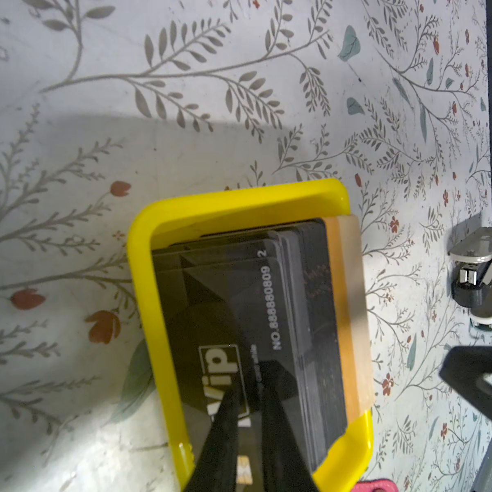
Looking at the image, is the stapler at (479,291) situated on the gripper's left or right? Answer: right
If we only count the gripper's forward direction, how far is the stapler at (479,291) from the fingertips (centimeters)? Answer: 18.8
